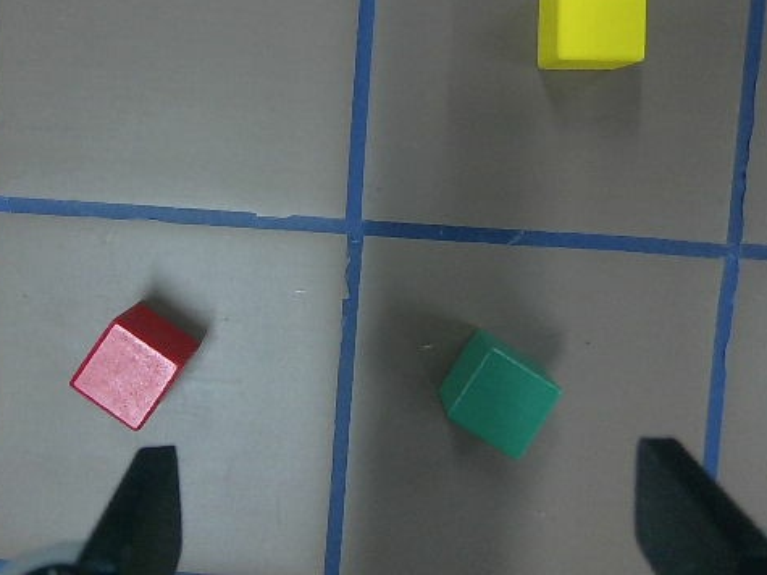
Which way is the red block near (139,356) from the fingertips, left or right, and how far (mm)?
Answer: Left 131 mm.
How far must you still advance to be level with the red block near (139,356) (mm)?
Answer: 262 mm.
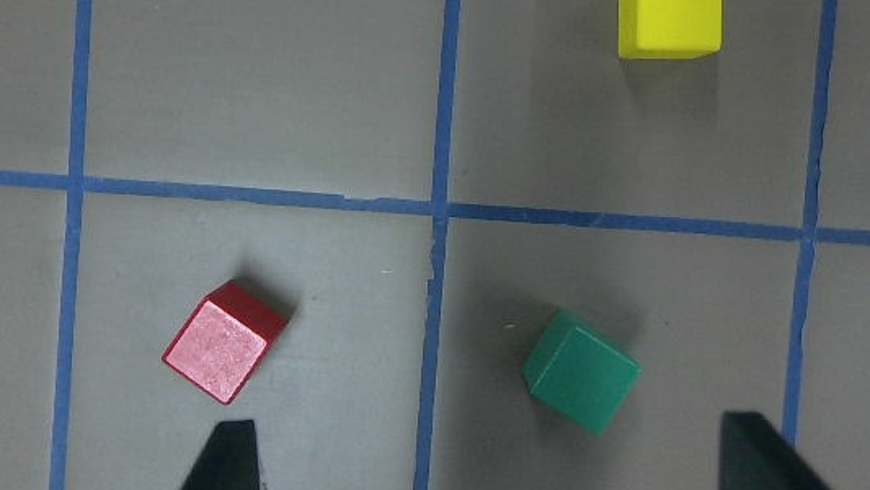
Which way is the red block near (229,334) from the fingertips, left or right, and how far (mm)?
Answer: Left 129 mm.
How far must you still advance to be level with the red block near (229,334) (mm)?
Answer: 277 mm.
